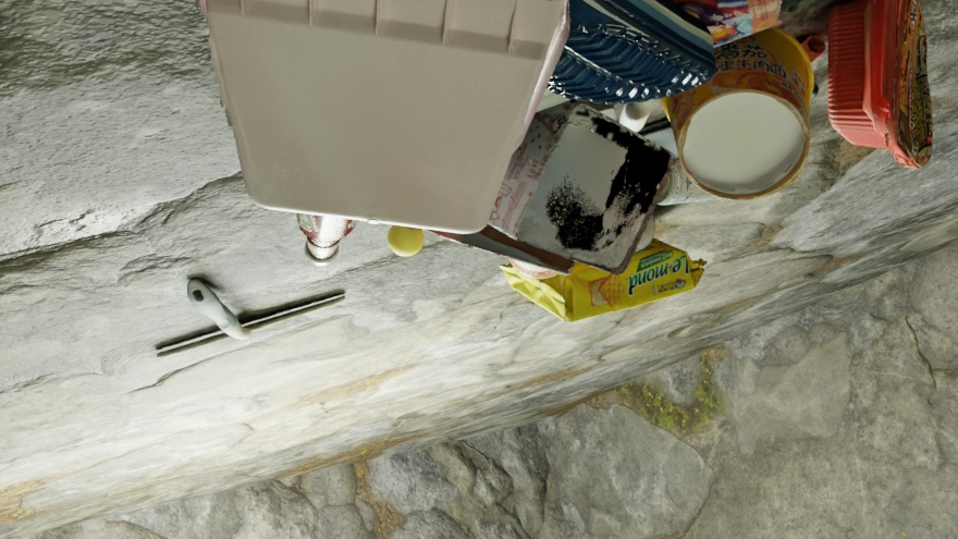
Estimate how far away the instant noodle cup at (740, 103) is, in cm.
86.4
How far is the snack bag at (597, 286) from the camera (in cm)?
135.9
